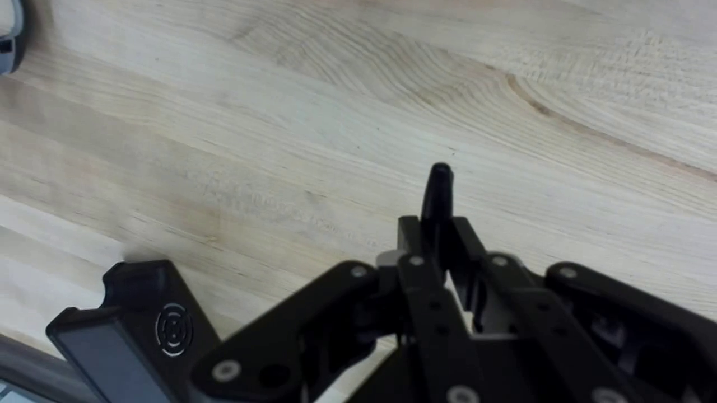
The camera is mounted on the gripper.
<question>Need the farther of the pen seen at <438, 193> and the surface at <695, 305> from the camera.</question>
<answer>the surface at <695, 305></answer>
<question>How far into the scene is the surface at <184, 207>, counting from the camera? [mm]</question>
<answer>348 millimetres</answer>
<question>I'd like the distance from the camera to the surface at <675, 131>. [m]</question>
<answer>0.235 metres</answer>
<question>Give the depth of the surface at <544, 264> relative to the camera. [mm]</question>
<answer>295 millimetres</answer>
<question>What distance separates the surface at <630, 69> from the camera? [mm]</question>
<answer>225 millimetres</answer>
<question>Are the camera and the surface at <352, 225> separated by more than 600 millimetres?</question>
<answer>no</answer>
